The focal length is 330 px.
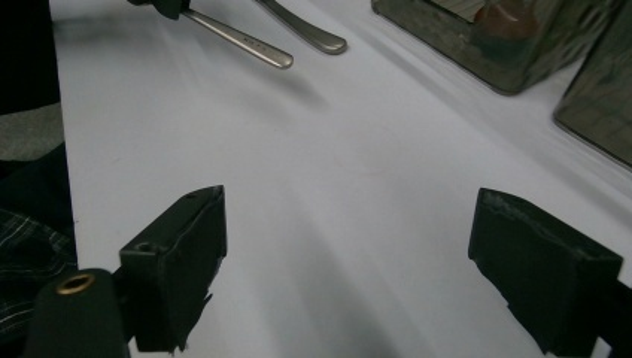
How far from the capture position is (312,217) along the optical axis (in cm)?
16.8

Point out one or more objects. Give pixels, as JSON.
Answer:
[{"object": "held utensil", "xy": [245, 44]}]

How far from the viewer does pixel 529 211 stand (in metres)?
0.077

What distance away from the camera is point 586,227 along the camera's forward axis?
0.143m

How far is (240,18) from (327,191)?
214mm

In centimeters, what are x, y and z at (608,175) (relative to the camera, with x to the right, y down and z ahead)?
(14.4, -0.2, 15.8)

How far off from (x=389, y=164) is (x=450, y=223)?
0.045 metres

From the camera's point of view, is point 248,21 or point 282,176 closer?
point 282,176

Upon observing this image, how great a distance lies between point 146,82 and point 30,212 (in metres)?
0.144

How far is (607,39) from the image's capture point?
14.5 centimetres

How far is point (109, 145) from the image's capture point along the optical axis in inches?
8.89

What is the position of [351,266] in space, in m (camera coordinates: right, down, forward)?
(0.016, 0.040, 0.150)

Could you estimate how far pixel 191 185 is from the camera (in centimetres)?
19.4

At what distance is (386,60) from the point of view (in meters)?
0.234

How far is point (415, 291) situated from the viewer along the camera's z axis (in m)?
0.139

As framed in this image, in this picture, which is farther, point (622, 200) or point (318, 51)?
point (318, 51)

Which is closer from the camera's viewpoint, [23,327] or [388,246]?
[388,246]

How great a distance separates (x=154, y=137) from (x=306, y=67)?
12.0cm
